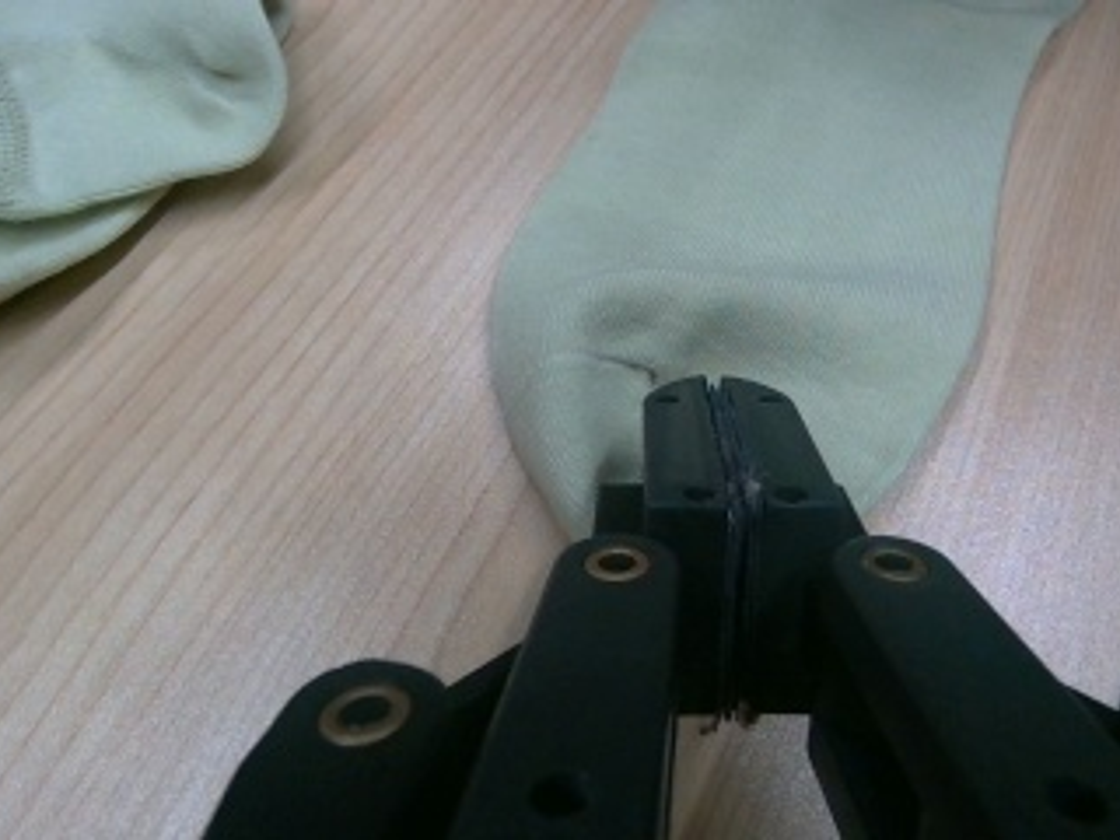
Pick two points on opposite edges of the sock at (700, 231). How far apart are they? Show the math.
Actual span ≈ 7.7 cm
Edge pixels: (547, 187), (978, 312)
Span in pixels = sqrt((978 - 547)^2 + (312 - 187)^2) = 449 px
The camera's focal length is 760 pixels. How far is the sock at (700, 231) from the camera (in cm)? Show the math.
Depth = focal length * actual span / span in pixels = 760 * 7.7 / 449 = 13.0 cm
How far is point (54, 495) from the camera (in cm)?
11.4
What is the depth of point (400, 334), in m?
0.127
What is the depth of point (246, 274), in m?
0.134
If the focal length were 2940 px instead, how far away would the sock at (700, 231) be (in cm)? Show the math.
Depth = focal length * actual span / span in pixels = 2940 * 7.7 / 449 = 50.4 cm
